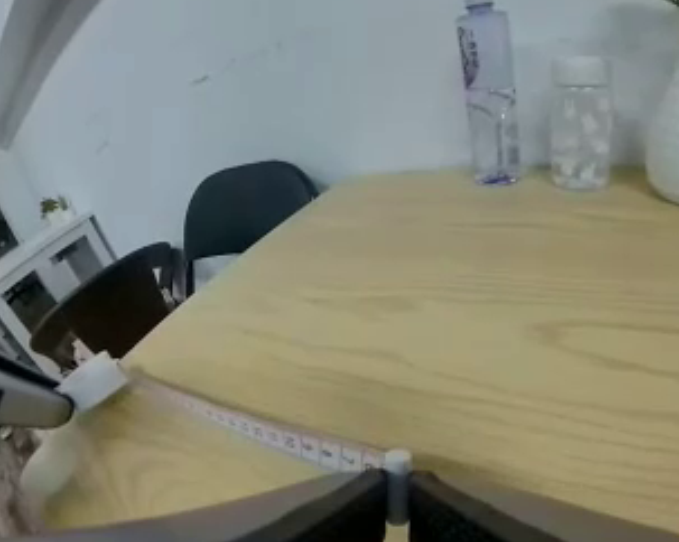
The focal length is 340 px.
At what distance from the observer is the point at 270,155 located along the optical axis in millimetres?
679

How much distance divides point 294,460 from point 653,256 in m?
0.298

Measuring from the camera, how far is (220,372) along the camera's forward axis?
24.6 cm

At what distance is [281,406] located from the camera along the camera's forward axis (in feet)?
0.655

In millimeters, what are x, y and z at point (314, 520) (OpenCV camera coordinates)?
(-8, 61, 71)

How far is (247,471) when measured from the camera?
0.166 meters

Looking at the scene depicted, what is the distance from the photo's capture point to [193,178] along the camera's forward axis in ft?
2.802

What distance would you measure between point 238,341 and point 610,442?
26.2 centimetres

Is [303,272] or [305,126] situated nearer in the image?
[303,272]

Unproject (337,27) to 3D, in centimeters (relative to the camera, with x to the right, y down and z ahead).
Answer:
(-1.5, -37.3, 47.3)

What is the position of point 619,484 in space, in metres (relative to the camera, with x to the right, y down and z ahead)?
(0.115, 0.089, 0.094)

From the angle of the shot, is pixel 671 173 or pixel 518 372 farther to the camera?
pixel 671 173

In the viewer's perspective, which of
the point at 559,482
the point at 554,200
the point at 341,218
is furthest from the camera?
the point at 341,218

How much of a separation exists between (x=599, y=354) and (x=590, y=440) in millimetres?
57

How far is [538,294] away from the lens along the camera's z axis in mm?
209

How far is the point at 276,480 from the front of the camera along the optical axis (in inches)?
6.13

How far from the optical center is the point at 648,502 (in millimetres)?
82

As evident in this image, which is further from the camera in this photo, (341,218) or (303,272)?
(341,218)

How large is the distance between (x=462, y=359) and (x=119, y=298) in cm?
95.5

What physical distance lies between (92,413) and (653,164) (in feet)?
1.942

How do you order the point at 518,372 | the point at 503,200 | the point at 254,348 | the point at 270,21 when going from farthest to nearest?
the point at 270,21
the point at 503,200
the point at 254,348
the point at 518,372

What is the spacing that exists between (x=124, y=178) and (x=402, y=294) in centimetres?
115.5

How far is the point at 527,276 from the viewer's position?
229mm
